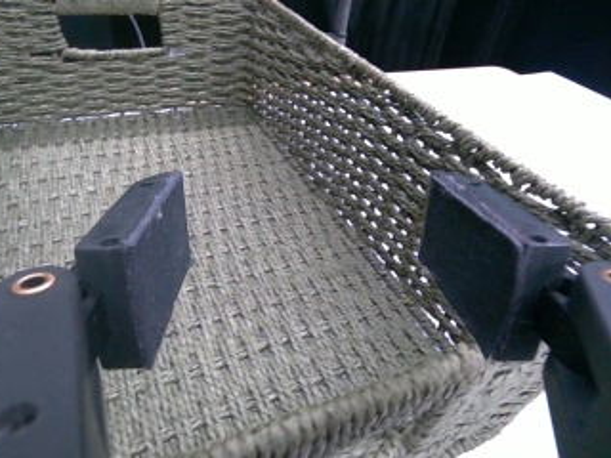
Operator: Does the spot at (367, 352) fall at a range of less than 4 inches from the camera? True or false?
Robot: False.
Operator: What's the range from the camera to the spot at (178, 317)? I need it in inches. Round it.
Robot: 9 inches.
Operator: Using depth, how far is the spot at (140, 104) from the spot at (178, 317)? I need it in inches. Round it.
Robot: 10 inches.
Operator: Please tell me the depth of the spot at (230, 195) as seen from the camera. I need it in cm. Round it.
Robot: 32 centimeters.
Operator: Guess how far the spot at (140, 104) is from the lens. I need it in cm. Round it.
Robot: 39 centimeters.
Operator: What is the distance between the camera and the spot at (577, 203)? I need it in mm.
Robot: 159 millimeters.
